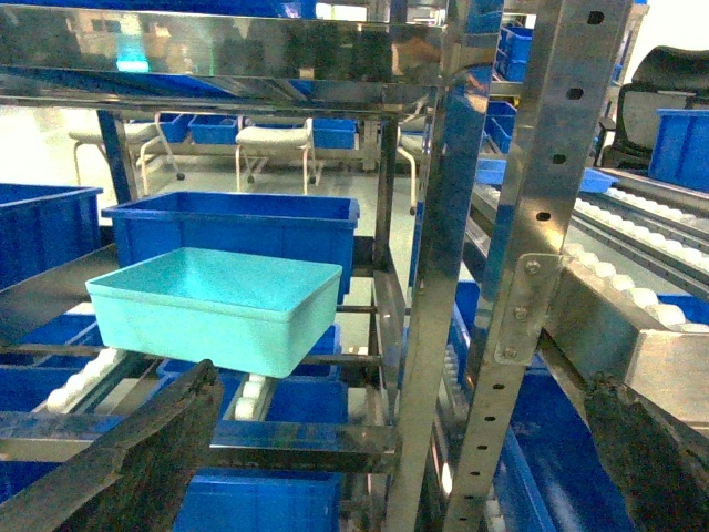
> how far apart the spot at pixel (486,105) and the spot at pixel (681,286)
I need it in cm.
39.0 cm.
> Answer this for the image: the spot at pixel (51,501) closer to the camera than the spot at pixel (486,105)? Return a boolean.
True
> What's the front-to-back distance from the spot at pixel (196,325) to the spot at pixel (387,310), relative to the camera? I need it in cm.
24.8 cm.
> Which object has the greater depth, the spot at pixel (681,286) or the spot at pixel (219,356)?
The spot at pixel (219,356).
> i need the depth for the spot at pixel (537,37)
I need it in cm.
32.8 cm.
